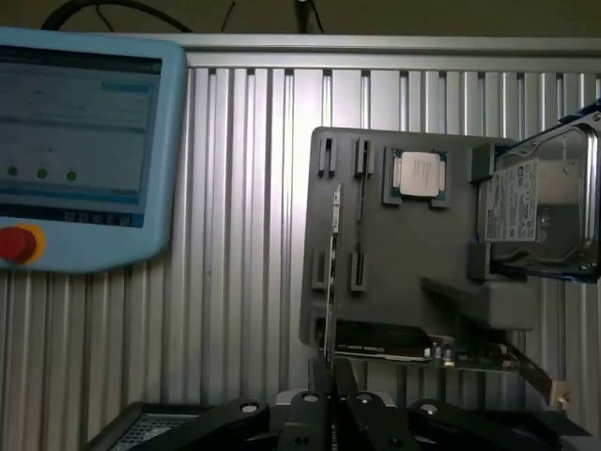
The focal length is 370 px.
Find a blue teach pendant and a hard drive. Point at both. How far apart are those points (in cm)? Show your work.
Blue teach pendant: at (79, 142), depth: about 35.0 cm
Hard drive: at (539, 202), depth: about 26.6 cm
Offset across the image: about 39.0 cm
Depth offset = 35.0 - 26.6 = 8.4 cm
Straight-line distance = sqrt(offset across the image^2 + depth offset^2) = sqrt(39.0^2 + 8.4^2) = 39.9 cm
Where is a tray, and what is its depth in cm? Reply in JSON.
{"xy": [403, 253], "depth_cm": 36.6}
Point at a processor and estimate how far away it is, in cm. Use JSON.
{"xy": [420, 176], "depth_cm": 35.5}
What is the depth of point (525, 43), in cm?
37.8
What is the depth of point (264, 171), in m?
0.378
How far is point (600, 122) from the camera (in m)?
0.221
